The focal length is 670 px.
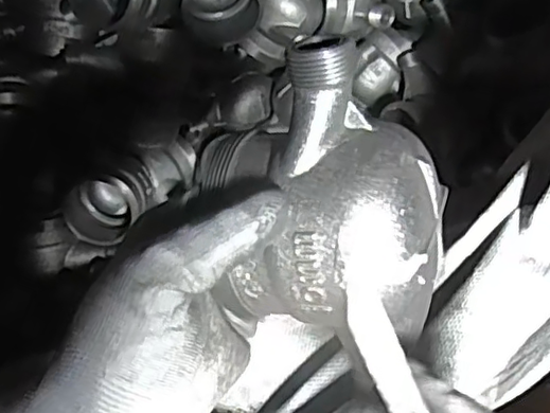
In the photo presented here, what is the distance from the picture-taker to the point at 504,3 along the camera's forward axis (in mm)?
702

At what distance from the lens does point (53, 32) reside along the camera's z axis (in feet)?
2.48

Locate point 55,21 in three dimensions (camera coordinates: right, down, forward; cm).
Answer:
(-24.1, -20.3, 74.7)

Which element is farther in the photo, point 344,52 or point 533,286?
point 533,286

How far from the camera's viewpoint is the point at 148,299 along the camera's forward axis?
8.84 inches

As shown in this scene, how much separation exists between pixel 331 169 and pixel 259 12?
52.6 centimetres

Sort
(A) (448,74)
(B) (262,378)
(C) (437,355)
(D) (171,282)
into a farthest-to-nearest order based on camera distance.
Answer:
(A) (448,74) → (B) (262,378) → (C) (437,355) → (D) (171,282)

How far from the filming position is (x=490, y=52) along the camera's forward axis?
2.353 feet

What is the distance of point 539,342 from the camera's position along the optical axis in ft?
1.38

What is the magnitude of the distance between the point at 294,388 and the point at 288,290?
0.26m

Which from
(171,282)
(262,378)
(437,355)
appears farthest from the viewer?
(262,378)

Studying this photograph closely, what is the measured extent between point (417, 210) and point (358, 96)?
607mm

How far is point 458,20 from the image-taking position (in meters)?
0.76

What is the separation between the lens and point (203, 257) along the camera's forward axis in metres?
0.23

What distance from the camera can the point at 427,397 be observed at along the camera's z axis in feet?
0.77

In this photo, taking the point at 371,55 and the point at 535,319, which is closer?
the point at 535,319

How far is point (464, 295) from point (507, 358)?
0.183 feet

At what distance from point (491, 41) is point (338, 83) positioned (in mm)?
535

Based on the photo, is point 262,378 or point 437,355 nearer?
point 437,355

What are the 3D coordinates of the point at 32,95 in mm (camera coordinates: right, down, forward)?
(-279, -127, 782)

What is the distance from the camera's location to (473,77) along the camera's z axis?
0.73 m

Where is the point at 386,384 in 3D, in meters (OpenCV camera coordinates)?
(0.039, 0.063, 0.239)
